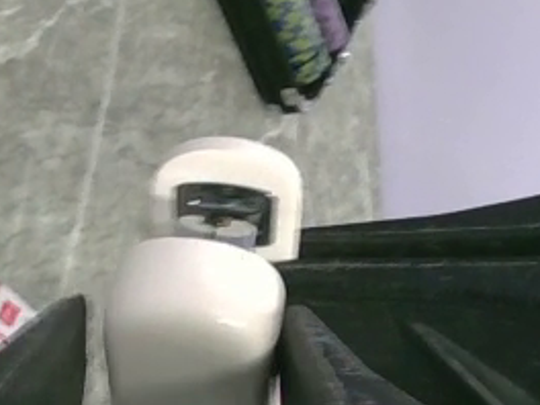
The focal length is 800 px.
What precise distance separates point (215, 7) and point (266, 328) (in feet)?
1.475

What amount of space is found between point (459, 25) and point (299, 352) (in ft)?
2.397

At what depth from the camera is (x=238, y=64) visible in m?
0.571

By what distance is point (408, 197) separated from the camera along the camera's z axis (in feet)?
2.719

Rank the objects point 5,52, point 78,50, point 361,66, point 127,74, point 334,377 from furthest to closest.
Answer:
point 361,66 > point 127,74 > point 78,50 > point 5,52 > point 334,377

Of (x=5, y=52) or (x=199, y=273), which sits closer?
(x=199, y=273)

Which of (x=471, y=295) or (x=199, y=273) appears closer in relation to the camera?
(x=199, y=273)

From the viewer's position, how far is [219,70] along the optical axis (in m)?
0.551

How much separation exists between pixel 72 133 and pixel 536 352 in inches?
12.28

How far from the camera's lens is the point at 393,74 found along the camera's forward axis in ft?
2.732

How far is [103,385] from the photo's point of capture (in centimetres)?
43.5

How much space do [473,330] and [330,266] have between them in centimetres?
3.0

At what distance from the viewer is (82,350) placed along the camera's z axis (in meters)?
0.132

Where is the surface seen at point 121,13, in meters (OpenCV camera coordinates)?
(-0.086, -0.109, 0.461)

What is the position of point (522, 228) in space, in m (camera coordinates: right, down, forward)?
(0.051, 0.005, 0.166)

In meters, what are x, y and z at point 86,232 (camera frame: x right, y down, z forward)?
(-0.099, 0.016, 0.426)

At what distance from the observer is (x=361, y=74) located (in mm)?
770

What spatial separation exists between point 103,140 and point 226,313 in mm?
333

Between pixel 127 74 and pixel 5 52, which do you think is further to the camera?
pixel 127 74

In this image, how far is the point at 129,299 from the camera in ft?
0.411

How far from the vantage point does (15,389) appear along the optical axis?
0.096m

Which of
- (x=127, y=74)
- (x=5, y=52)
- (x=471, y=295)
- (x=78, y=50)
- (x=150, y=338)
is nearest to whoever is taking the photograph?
(x=150, y=338)
